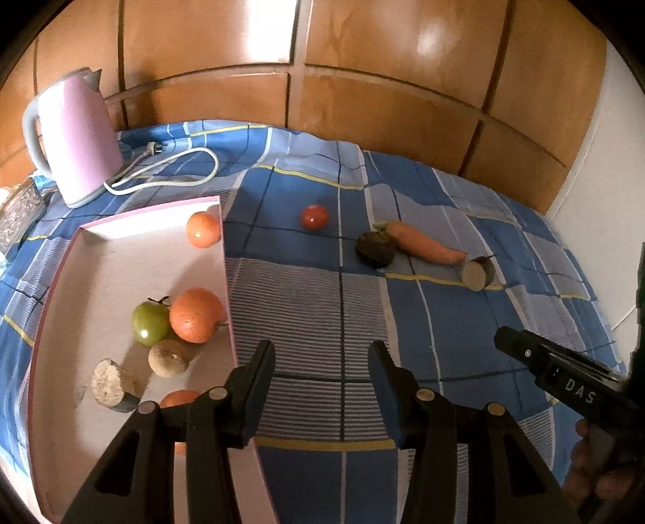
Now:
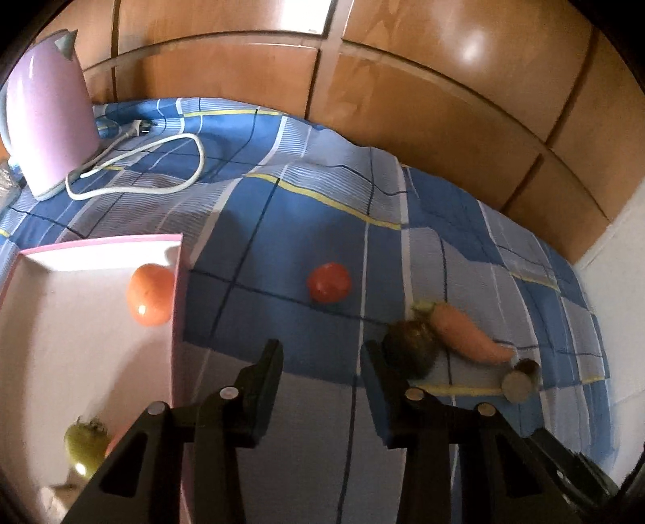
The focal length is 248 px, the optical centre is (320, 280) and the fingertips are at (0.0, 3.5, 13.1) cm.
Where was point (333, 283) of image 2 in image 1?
[317, 216]
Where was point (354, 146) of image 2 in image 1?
[324, 141]
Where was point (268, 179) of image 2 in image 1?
[266, 167]
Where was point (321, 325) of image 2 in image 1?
[313, 241]
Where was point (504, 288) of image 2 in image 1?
[456, 221]
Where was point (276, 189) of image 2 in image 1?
[273, 173]
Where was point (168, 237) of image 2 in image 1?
[209, 199]
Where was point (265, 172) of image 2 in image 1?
[263, 164]
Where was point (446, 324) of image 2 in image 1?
[400, 231]
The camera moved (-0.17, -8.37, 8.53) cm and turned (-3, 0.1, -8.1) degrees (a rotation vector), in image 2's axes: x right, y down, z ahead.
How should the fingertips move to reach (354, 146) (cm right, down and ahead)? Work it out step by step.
Same point in image 1: (324, 141)
Lens distortion: too large to triangulate
Depth ≈ 26.8 cm
Right of the camera ≈ 4.2 cm
Down from the camera ≈ -16.3 cm
Offset = (right, down, depth) − fingertips = (4.2, -16.3, 26.8) − (0.0, 3.5, 13.1) = (4.2, -19.8, 13.7) cm
Between the fingers? no
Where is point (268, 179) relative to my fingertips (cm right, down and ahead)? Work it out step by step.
Same point in image 1: (266, 167)
Lens distortion: too large to triangulate
Depth ≈ 21.2 cm
Right of the camera ≈ -4.8 cm
Down from the camera ≈ -9.4 cm
Offset = (right, down, depth) − fingertips = (-4.8, -9.4, 21.2) − (0.0, 3.5, 13.1) = (-4.8, -12.9, 8.1) cm
Between the fingers? no
